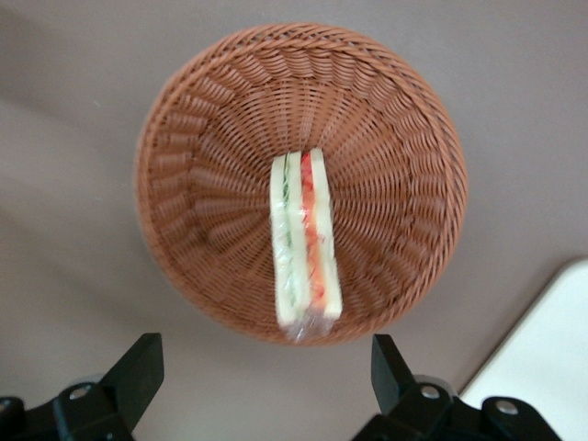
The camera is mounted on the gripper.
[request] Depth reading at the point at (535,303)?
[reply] 0.381 metres
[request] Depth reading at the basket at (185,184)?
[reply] 0.353 metres
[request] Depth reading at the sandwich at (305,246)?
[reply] 0.282 metres
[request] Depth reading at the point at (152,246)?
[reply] 0.337 metres
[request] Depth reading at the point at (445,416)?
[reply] 0.094 metres
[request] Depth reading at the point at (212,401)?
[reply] 0.468 metres
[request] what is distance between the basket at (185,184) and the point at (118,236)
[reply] 0.113 metres
